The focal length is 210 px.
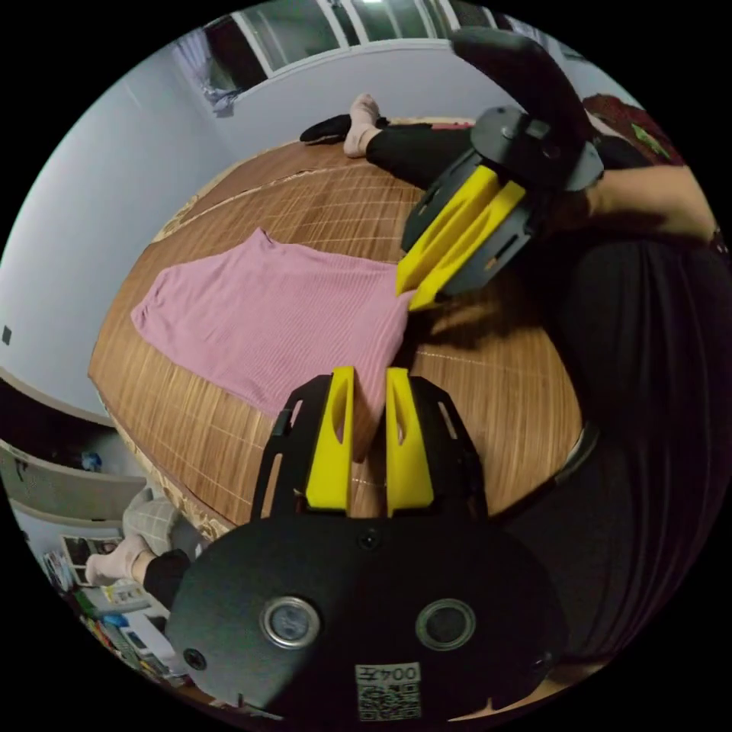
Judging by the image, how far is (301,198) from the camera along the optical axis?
408mm

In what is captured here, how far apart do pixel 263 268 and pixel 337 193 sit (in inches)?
10.51

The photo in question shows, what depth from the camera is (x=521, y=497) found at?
16.5 cm

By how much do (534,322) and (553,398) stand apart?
0.10m

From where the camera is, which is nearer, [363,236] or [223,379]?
[223,379]

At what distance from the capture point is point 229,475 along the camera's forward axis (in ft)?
0.72

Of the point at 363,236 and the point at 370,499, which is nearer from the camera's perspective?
the point at 370,499

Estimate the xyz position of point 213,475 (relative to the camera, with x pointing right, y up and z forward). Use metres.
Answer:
(-0.205, -0.137, 0.223)

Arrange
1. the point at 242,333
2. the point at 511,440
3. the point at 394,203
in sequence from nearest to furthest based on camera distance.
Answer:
the point at 511,440 < the point at 242,333 < the point at 394,203

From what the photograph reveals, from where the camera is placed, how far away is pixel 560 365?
0.657ft

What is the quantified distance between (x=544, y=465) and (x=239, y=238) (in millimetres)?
698

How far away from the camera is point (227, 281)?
31.6cm

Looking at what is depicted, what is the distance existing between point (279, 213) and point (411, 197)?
305 millimetres

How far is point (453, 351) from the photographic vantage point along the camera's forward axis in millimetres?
227

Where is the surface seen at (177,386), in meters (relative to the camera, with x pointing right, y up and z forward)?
(-0.335, -0.026, 0.290)

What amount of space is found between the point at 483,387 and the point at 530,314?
128mm

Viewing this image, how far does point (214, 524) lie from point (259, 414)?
17.6 centimetres

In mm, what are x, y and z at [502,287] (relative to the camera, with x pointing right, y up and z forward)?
(183, 115, 244)

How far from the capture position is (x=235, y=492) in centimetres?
21.1

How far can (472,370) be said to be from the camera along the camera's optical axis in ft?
0.71

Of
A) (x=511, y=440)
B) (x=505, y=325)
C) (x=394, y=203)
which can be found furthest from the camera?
(x=394, y=203)

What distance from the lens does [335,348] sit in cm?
23.8

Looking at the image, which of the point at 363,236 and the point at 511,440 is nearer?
the point at 511,440
